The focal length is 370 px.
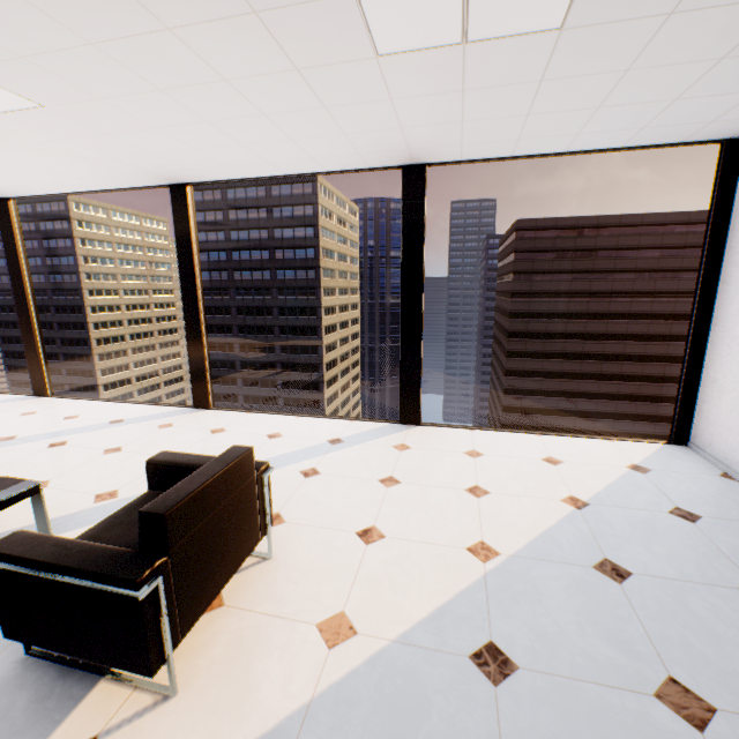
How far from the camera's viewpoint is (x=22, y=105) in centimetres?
271

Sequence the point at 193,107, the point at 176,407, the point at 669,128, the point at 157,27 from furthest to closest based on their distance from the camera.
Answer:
the point at 176,407, the point at 669,128, the point at 193,107, the point at 157,27

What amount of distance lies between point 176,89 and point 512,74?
7.31 ft

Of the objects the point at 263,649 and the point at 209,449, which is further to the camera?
the point at 209,449

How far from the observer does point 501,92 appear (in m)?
2.58

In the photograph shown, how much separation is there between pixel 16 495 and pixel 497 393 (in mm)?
71298

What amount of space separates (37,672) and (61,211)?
9959cm

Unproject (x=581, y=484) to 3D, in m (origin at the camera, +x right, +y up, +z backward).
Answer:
(1.84, -1.00, -3.22)

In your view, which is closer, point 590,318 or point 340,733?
point 340,733

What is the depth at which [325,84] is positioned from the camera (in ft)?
8.09

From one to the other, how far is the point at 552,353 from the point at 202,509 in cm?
6210

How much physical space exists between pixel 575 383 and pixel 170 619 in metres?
64.1

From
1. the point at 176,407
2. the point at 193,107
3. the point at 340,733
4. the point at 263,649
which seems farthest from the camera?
the point at 176,407

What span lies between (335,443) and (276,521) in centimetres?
143

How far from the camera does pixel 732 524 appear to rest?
8.71 ft

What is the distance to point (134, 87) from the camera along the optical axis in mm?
2479

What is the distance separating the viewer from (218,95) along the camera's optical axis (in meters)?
2.59

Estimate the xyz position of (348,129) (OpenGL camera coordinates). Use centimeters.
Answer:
(-18, 205, -316)

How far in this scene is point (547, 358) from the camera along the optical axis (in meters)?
56.9

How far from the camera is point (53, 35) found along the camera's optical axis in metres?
1.97

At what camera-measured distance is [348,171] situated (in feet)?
13.9

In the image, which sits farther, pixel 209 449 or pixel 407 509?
pixel 209 449

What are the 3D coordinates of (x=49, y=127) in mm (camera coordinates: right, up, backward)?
(-2671, 2016, -3080)
